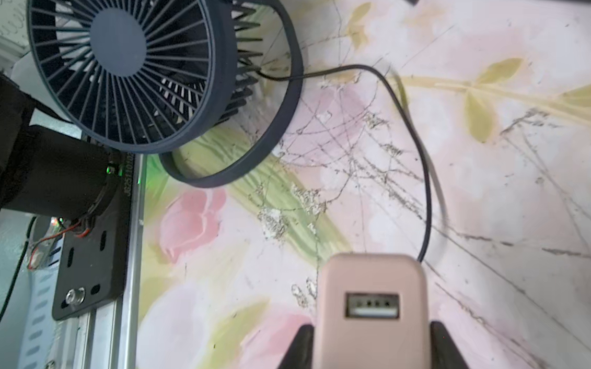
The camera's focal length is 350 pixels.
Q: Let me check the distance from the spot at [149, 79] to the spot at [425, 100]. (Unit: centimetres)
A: Approx. 17.0 centimetres.
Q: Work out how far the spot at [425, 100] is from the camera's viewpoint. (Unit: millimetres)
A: Approx. 199 millimetres.
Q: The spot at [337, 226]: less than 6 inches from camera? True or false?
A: False.
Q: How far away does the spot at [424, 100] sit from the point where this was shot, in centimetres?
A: Approx. 19.9 centimetres.
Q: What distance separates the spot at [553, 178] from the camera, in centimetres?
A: Approx. 14.9 centimetres.
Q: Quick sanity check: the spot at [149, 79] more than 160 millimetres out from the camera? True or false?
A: True.
